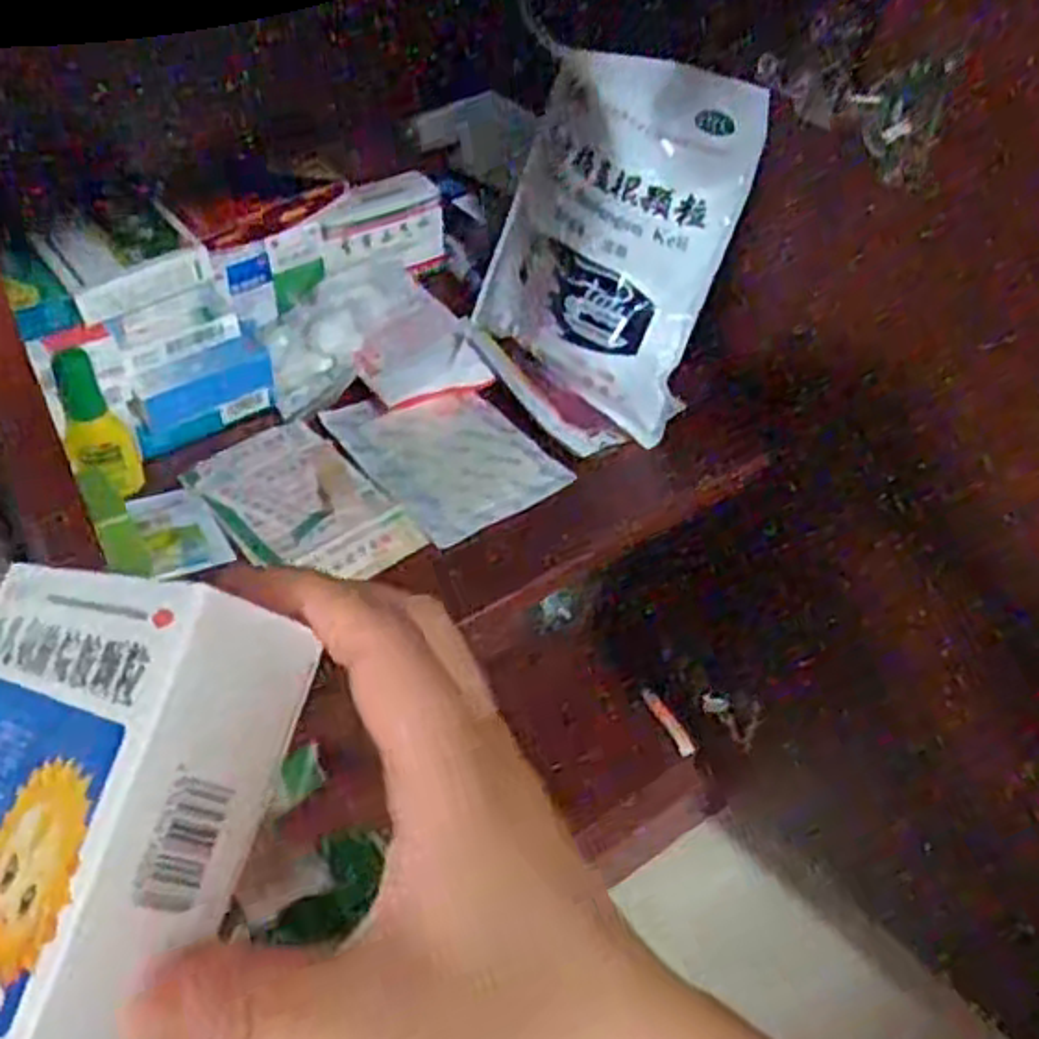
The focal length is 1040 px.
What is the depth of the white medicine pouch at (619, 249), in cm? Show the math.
Edge pixels: (675, 62), (568, 395)
Physical size: about 21.5 cm
Apparent size = sqrt((675 - 568)^2 + (395 - 62)^2) = 350 px
Distance from the camera = focal length * physical size / apparent size = 1040 * 21.5 / 350 = 63.9 cm
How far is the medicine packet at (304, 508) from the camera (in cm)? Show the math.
Edge pixels: (234, 444), (368, 578)
Physical size: about 10.9 cm
Apparent size = sqrt((368 - 234)^2 + (578 - 444)^2) = 190 px
Distance from the camera = focal length * physical size / apparent size = 1040 * 10.9 / 190 = 59.7 cm
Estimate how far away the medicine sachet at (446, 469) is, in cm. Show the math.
Edge pixels: (318, 416), (574, 479)
Physical size: about 16.2 cm
Apparent size = sqrt((574 - 318)^2 + (479 - 416)^2) = 264 px
Distance from the camera = focal length * physical size / apparent size = 1040 * 16.2 / 264 = 63.8 cm
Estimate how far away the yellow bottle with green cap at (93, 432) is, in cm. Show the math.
Edge pixels: (69, 347), (125, 500)
Physical size: about 9.0 cm
Apparent size = sqrt((125 - 69)^2 + (500 - 347)^2) = 163 px
Distance from the camera = focal length * physical size / apparent size = 1040 * 9.0 / 163 = 57.4 cm
